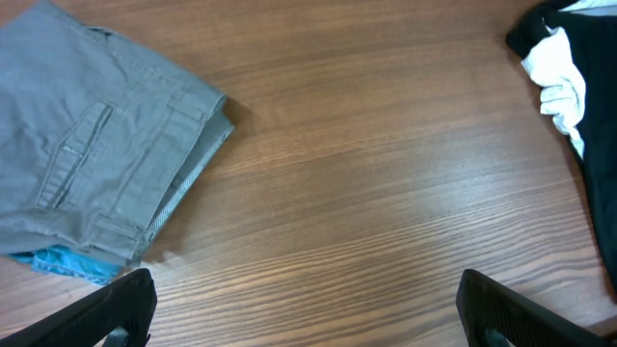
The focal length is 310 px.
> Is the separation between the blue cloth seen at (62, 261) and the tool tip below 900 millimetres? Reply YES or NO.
YES
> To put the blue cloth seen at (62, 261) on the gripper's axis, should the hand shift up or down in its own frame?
down
